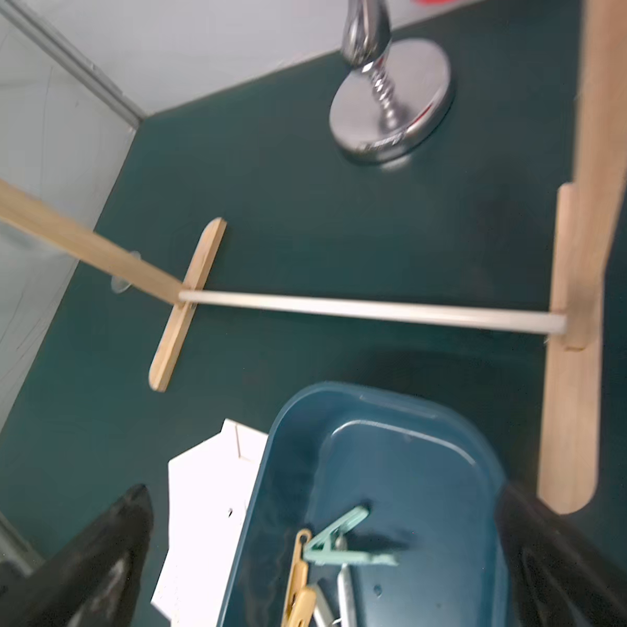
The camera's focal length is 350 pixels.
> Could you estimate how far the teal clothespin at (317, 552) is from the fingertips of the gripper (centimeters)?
The gap is 22.2cm.
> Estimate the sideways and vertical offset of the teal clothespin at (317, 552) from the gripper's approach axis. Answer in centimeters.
Move the gripper 0.4cm left and 19.6cm down.
